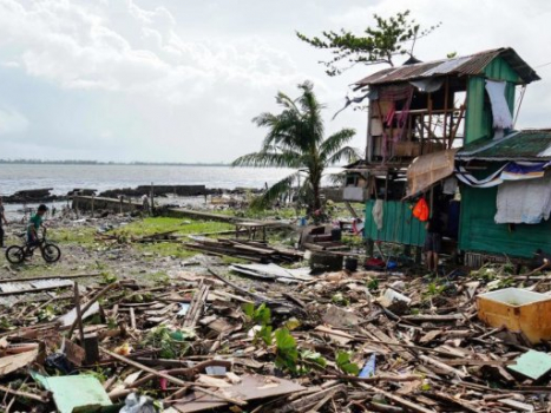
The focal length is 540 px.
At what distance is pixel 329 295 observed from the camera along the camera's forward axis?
11.7 m

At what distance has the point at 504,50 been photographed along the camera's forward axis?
53.8 ft

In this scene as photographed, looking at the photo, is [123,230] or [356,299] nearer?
[356,299]

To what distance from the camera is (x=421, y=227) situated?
1673cm

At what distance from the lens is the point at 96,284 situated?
12.8m

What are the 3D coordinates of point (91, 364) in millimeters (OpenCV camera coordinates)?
(-2407, 2063, 6875)

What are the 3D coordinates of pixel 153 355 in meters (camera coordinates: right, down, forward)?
(-1.64, 2.02, 7.18)

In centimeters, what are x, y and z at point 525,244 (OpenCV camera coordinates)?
(651, 101, 1475)

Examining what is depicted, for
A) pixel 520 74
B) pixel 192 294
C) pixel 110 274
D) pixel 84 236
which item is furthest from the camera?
pixel 84 236

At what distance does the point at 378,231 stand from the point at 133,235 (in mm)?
9993

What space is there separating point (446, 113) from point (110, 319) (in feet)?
38.4

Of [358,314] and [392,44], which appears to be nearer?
[358,314]

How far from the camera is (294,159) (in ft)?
77.1

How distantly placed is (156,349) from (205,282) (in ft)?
15.5

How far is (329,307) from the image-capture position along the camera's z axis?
32.4 feet

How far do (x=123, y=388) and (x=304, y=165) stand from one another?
18.2 meters

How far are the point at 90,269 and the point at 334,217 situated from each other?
1796 centimetres

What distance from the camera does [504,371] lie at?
24.1 ft

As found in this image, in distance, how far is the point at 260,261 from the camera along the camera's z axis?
17.0m

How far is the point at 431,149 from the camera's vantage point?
1645 centimetres

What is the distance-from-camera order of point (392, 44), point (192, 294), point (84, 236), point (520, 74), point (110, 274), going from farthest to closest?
point (392, 44) → point (84, 236) → point (520, 74) → point (110, 274) → point (192, 294)

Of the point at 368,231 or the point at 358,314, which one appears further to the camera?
the point at 368,231

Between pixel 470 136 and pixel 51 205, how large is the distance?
41270 millimetres
